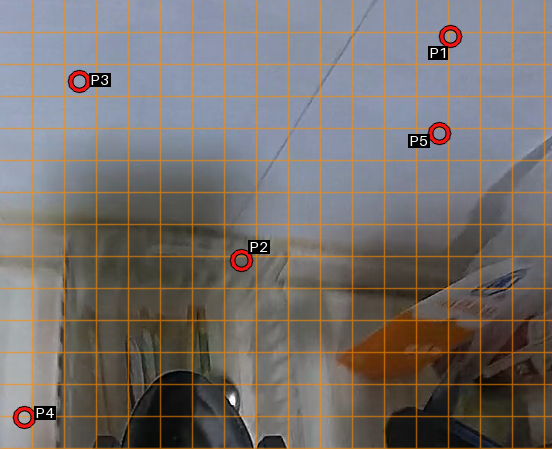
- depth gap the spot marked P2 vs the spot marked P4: 0.089 m
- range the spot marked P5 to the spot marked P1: 0.073 m
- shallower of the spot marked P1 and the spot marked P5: the spot marked P1
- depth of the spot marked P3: 0.206 m
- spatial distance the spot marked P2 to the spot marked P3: 0.192 m
